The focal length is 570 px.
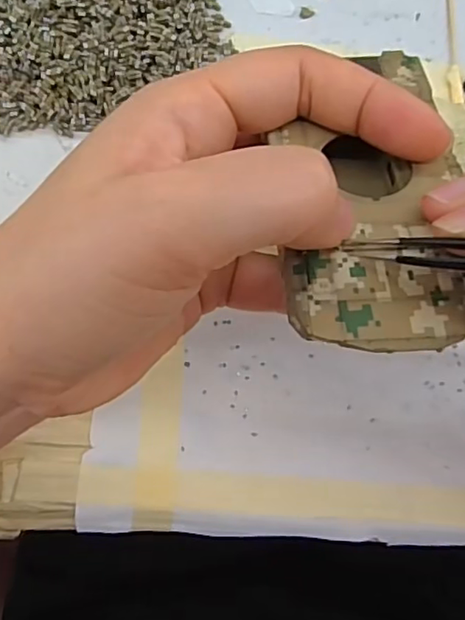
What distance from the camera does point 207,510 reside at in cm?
22.6

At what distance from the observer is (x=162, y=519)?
22.4 centimetres

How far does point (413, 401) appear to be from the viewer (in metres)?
0.24

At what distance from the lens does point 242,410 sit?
22.8cm

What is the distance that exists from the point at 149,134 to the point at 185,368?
0.11 m

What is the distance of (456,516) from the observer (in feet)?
0.77

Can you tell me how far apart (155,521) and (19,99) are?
0.573 ft

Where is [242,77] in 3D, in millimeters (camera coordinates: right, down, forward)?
(2, -60, 145)

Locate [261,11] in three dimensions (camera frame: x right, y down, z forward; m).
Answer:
(0.012, -0.129, 0.241)

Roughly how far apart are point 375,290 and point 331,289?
0.01 meters

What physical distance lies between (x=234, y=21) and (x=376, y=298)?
16.2 centimetres

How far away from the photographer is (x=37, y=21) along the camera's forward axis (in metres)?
0.22

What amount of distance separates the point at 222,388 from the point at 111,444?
4.7 cm

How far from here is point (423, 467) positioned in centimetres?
23.6

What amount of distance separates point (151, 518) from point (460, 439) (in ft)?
0.41

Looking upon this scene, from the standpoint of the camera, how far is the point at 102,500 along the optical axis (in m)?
0.22

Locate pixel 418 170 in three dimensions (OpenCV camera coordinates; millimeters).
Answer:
(49, -38, 155)

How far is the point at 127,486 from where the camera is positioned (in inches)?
8.62
